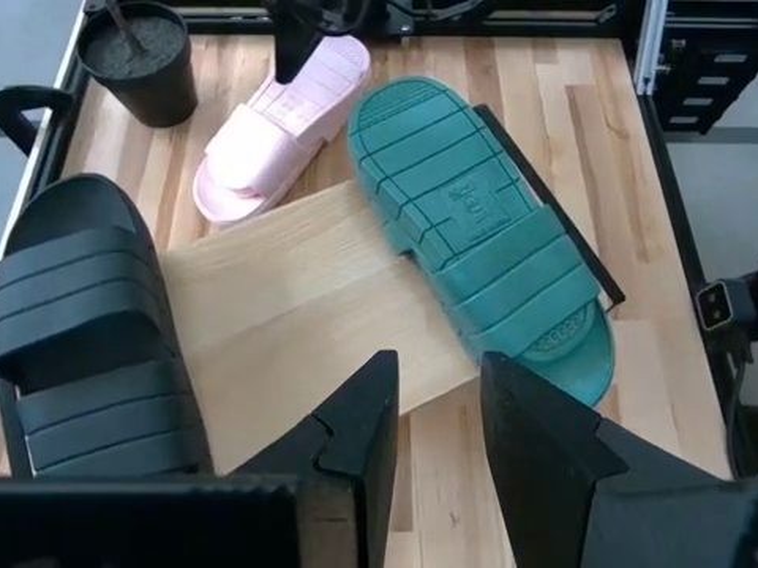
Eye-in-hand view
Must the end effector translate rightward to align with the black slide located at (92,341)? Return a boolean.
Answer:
false
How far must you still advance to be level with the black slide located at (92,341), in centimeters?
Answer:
18 cm
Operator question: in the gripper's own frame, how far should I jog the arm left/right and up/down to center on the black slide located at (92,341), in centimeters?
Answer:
left by 19 cm; down by 8 cm
